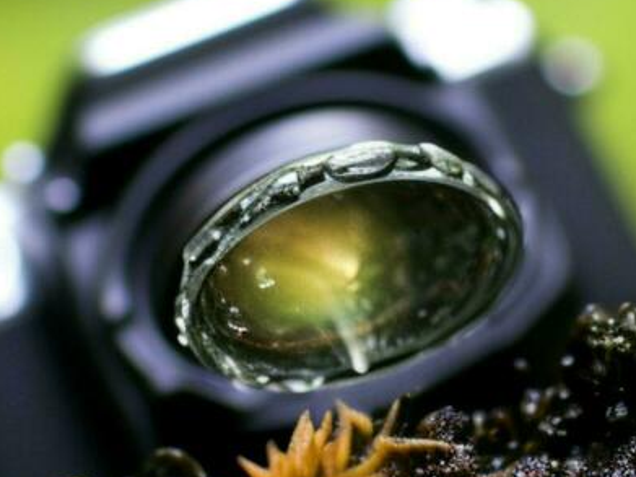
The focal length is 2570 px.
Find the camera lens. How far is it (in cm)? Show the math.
Pixel: (345, 266)
Opposite edges: (179, 321), (514, 207)
Span in the image = √((514 − 179)² + (321 − 207)²) = 354 px
Physical span ≈ 1.3 cm
Distance = focal length × physical span / span in the image = 2570 × 1.3 / 354 = 9.4 cm
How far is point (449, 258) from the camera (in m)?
0.093
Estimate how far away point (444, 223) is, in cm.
9.2
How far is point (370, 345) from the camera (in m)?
0.095
